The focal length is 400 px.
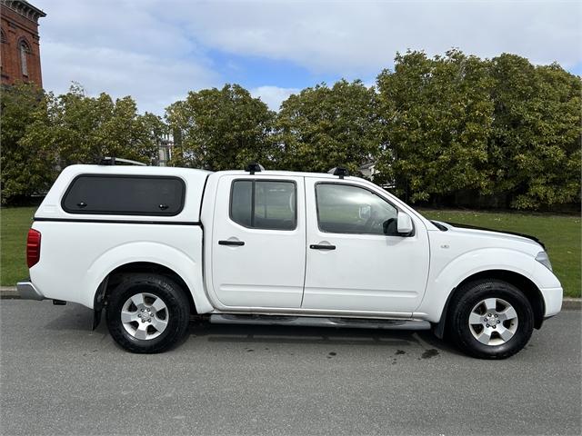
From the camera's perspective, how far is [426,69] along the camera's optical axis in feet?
58.1

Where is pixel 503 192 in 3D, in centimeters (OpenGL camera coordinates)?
(970, 118, -1814)

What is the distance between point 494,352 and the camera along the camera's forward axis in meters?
3.96

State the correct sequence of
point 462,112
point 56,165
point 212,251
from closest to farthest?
point 212,251, point 462,112, point 56,165

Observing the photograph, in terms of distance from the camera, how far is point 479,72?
17391 mm

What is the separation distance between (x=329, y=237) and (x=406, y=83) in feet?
51.2

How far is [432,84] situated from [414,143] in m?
2.79

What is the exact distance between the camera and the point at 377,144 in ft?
54.4

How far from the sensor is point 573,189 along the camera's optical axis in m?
16.9

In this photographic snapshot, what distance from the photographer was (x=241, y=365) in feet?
12.4

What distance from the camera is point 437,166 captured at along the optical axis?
1655cm

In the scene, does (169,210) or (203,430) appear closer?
(203,430)

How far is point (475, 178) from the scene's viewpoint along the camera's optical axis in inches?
656

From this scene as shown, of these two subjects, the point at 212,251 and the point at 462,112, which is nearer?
the point at 212,251

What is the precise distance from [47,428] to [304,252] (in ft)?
7.98

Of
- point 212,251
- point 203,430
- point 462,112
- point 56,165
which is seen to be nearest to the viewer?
point 203,430

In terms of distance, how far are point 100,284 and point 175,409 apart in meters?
1.61

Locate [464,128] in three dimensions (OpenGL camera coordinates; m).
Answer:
(7.24, 3.75, -16.61)

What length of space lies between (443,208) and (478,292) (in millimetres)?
16322

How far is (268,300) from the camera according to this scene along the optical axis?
3.98 metres

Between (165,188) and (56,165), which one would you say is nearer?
(165,188)

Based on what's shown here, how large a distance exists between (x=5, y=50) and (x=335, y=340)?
1473 inches

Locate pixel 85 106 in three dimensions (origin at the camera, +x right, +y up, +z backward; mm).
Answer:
(-9406, 5110, -18219)
